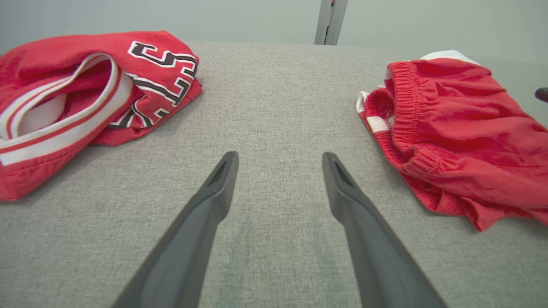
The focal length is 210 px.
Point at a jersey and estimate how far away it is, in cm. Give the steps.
Location: (86, 94)
Edge pixels: (52, 37), (107, 145)
Apparent span = sqrt((107 - 52)^2 + (145 - 37)^2) = 121 px
True span: about 9.5 cm
Depth = focal length * true span / apparent span = 210 * 9.5 / 121 = 16.5 cm
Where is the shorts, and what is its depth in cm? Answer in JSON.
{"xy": [453, 123], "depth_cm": 16.2}
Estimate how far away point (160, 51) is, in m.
0.177
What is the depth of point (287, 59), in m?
0.306
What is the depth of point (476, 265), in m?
0.132
